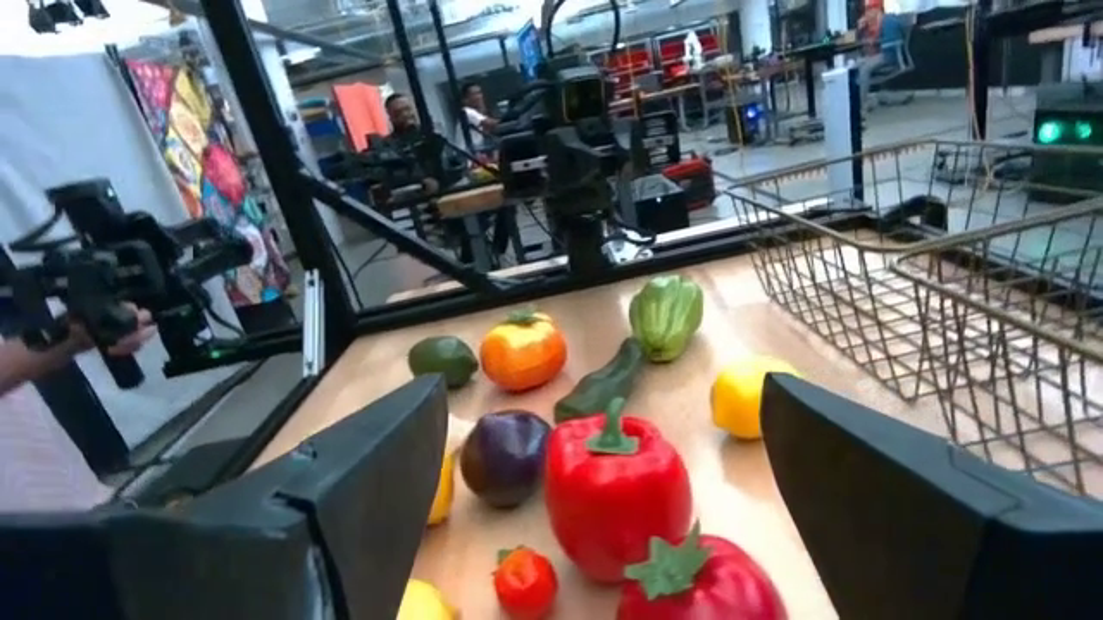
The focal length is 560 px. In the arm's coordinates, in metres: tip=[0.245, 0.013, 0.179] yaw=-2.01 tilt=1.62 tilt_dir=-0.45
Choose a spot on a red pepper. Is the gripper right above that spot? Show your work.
Red pepper: pixel (617, 498)
Going straight down, the gripper lands: below the image
Gap right in the image ≈ -0.006 m
Gap up in the image ≈ 0.135 m
Image right, in the arm's axes = (cos(yaw), sin(yaw)) = (cos(-2.01), sin(-2.01)) = (-0.425, -0.905)
Image up, in the arm's axes = (-sin(yaw), cos(yaw)) = (0.905, -0.425)
Move = gap right × image right + gap up × image up = -0.006 × (-0.425, -0.905) + 0.135 × (0.905, -0.425) = (0.125, -0.052) m
New position = tip + move = (0.245, 0.013) + (0.125, -0.052) = (0.370, -0.039) m
Distance to move = √(0.125² + (-0.052)²) = 0.135 m
Lined up (within 0.02 m)? 0.135 ≥ 0.02, so no
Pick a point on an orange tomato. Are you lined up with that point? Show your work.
Orange tomato: pixel (523, 352)
Going straight down, the gripper lands: below the image
Gap right in the image ≈ -0.069 m
Gap up in the image ≈ 0.380 m
Image right, in the arm's axes = (cos(yaw), sin(yaw)) = (cos(-2.01), sin(-2.01)) = (-0.425, -0.905)
Image up, in the arm's axes = (-sin(yaw), cos(yaw)) = (0.905, -0.425)
Move = gap right × image right + gap up × image up = -0.069 × (-0.425, -0.905) + 0.380 × (0.905, -0.425) = (0.373, -0.099) m
New position = tip + move = (0.245, 0.013) + (0.373, -0.099) = (0.618, -0.086) m
Distance to move = √(0.373² + (-0.099)²) = 0.386 m
Lined up (within 0.02 m)? 0.386 ≥ 0.02, so no
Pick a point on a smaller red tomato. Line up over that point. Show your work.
Smaller red tomato: pixel (526, 582)
Going straight down, the gripper lands: below the image
Gap right in the image ≈ -0.061 m
Gap up in the image ≈ 0.130 m
Image right, in the arm's axes = (cos(yaw), sin(yaw)) = (cos(-2.01), sin(-2.01)) = (-0.425, -0.905)
Image up, in the arm's axes = (-sin(yaw), cos(yaw)) = (0.905, -0.425)
Move = gap right × image right + gap up × image up = -0.061 × (-0.425, -0.905) + 0.130 × (0.905, -0.425) = (0.144, 0.000) m
New position = tip + move = (0.245, 0.013) + (0.144, 0.000) = (0.389, 0.013) m
Distance to move = √(0.144² + 0.000²) = 0.144 m
Lined up to begin with (within 0.02 m)? 0.144 ≥ 0.02, so no
